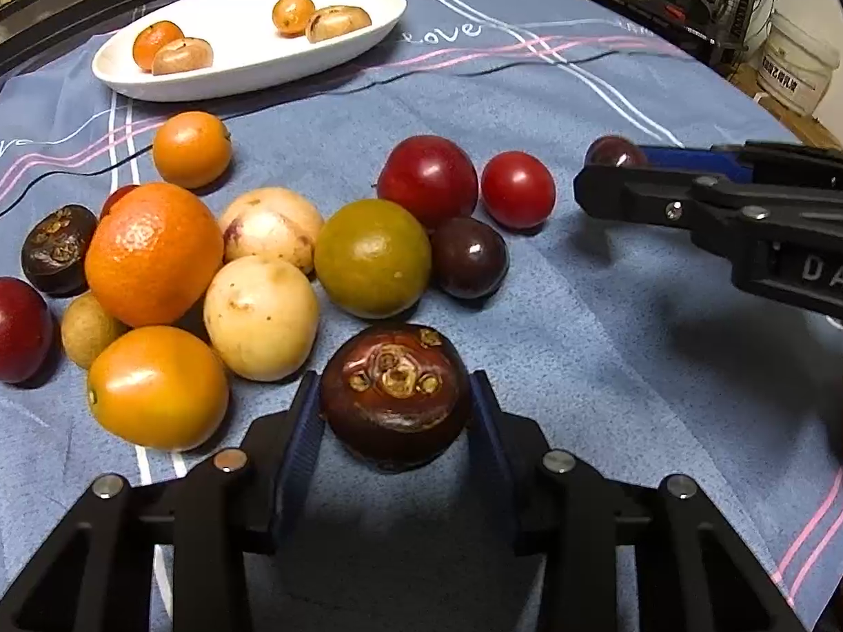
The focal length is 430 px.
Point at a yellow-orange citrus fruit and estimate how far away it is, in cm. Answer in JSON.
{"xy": [157, 250], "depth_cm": 10.4}
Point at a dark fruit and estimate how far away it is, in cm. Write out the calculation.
Position in the image: (394, 387)
Edge pixels: (341, 440), (453, 348)
Size in pixels = √((453 - 341)² + (440 - 348)²) = 145 px
True size ≈ 3.9 cm
Distance from the camera = focal length · true size / size in pixels = 430 · 3.9 / 145 = 11.6 cm
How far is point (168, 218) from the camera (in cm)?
10.7
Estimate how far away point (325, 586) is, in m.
0.090
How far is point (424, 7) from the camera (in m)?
0.343
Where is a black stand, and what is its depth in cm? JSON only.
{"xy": [73, 23], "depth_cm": 33.7}
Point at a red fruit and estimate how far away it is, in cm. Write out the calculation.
Position in the image: (429, 176)
Edge pixels: (390, 153), (474, 207)
Size in pixels = √((474 - 390)² + (207 - 153)²) = 100 px
True size ≈ 3.7 cm
Distance from the camera = focal length · true size / size in pixels = 430 · 3.7 / 100 = 15.9 cm
